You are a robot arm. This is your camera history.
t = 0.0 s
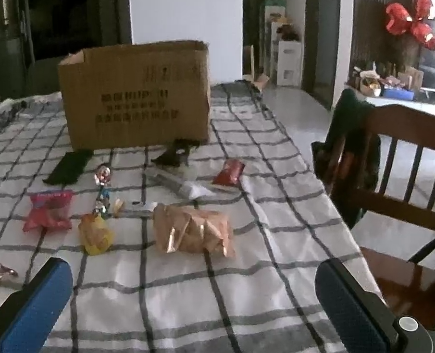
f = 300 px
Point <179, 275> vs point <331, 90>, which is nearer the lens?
point <179, 275>
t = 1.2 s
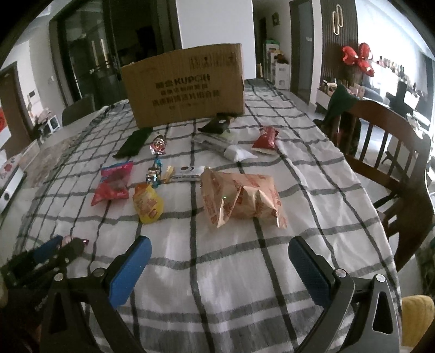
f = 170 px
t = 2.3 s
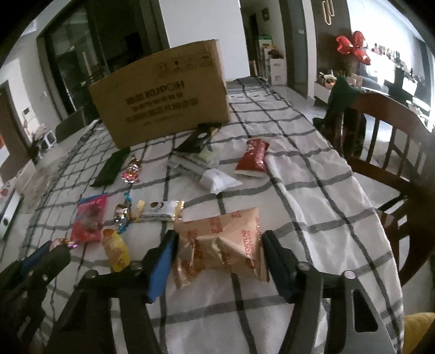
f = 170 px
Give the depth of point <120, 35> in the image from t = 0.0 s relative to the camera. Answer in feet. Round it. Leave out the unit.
5
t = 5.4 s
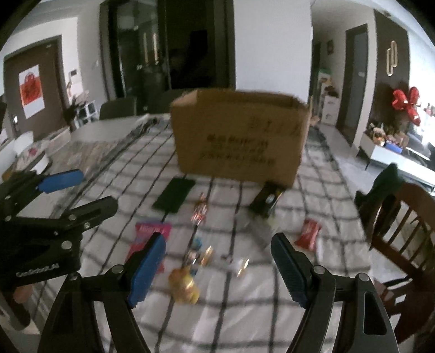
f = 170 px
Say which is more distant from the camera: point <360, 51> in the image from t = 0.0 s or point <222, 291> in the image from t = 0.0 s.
point <360, 51> in the image from t = 0.0 s
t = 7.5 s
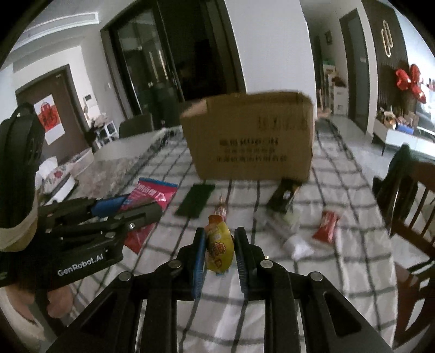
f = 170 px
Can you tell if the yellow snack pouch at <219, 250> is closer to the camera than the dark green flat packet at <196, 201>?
Yes.
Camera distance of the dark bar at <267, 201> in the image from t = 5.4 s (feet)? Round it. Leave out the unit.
1
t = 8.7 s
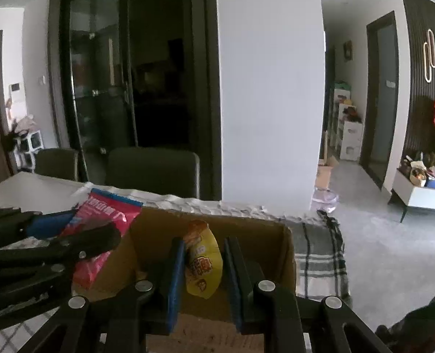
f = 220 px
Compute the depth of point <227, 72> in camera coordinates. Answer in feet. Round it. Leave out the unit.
4
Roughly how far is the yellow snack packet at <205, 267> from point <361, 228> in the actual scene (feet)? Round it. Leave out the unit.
6
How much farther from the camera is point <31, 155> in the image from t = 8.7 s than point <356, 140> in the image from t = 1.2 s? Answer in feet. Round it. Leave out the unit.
4
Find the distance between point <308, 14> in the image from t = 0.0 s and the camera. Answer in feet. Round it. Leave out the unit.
10
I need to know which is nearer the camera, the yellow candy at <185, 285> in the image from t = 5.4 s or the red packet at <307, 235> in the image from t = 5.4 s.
yellow candy
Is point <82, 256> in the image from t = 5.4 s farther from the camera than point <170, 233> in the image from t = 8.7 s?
No.
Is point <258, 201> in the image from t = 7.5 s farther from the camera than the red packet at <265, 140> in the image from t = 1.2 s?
Yes.
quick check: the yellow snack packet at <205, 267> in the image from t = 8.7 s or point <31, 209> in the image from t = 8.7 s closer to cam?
yellow snack packet at <205, 267> in the image from t = 8.7 s
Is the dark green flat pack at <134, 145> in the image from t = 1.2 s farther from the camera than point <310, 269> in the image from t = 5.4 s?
Yes.
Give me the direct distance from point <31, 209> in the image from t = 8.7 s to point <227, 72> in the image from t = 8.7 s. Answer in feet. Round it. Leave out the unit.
4
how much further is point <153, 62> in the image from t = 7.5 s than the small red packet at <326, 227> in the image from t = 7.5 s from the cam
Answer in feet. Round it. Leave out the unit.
4
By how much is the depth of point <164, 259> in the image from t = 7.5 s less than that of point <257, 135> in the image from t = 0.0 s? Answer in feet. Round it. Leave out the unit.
1
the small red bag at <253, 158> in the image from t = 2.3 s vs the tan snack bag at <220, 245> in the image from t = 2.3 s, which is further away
small red bag
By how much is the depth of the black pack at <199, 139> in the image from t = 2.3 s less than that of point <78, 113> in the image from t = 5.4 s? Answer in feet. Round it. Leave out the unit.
5
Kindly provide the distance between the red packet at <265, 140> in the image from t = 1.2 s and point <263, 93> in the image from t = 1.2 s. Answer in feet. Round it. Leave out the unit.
1
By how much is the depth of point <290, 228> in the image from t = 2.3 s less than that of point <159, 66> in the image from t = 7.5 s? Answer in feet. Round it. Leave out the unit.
4
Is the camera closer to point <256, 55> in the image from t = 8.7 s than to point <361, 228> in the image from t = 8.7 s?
Yes.
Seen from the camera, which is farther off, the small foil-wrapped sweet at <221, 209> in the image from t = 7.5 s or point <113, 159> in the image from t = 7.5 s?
point <113, 159> in the image from t = 7.5 s
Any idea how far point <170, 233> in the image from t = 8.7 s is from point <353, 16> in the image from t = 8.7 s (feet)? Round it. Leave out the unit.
13
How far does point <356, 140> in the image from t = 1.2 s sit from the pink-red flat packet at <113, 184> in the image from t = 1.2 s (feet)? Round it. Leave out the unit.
2
